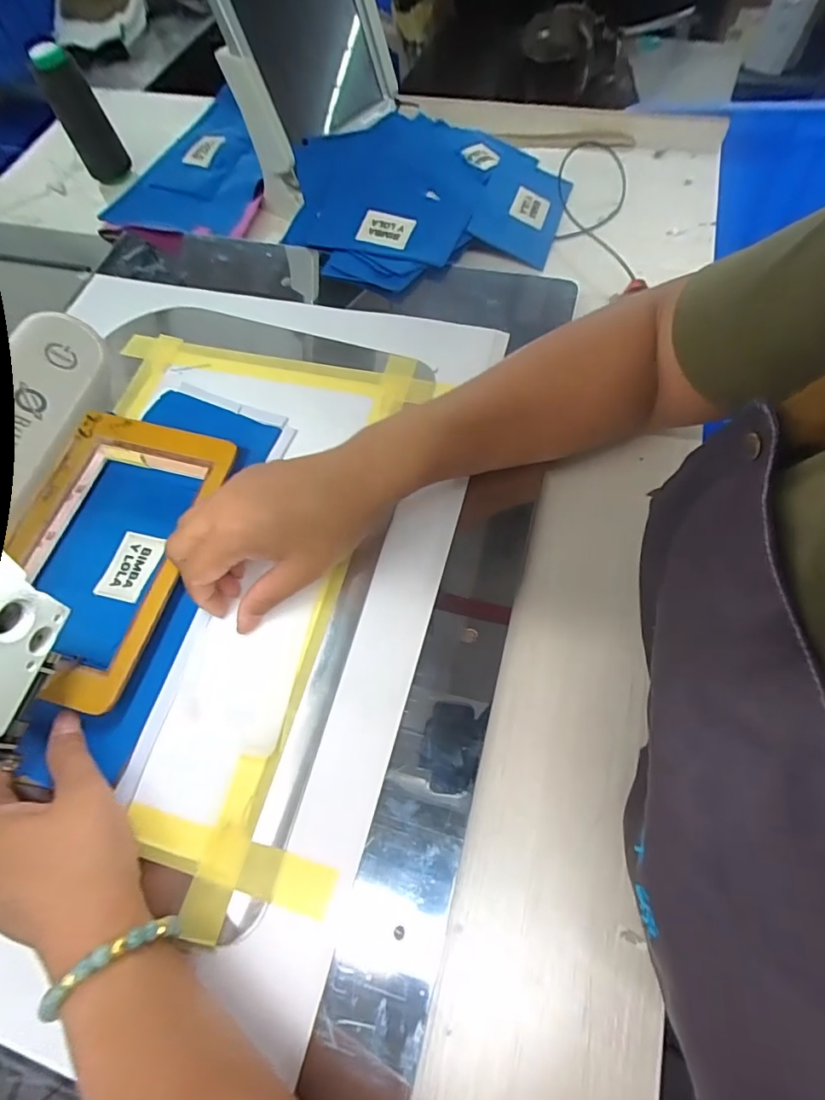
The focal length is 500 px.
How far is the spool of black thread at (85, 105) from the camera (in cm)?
54.6
